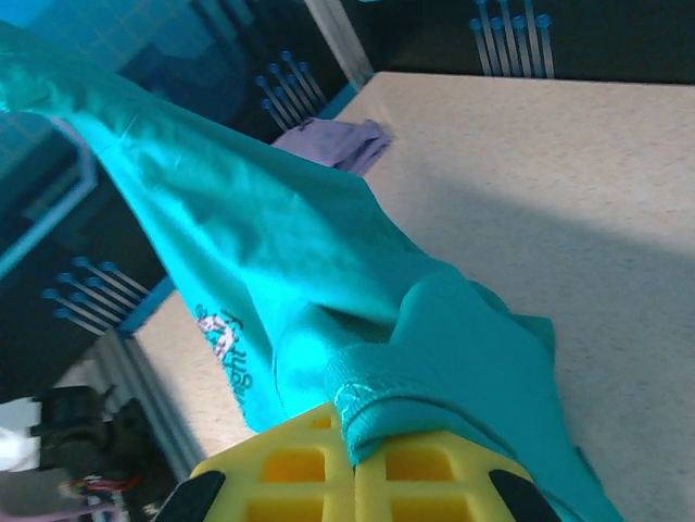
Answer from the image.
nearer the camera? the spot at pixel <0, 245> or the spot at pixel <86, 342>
Looks like the spot at pixel <0, 245>.
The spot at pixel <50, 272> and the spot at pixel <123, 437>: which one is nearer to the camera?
The nearer one is the spot at pixel <123, 437>.
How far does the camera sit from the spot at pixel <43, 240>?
26.9 inches.
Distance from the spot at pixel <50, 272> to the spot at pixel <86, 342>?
Estimated: 6.0 inches.
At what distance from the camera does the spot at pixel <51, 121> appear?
It's 25.0 inches away.
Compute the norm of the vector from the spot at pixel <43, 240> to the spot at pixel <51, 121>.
Straight line: 7.5 inches.
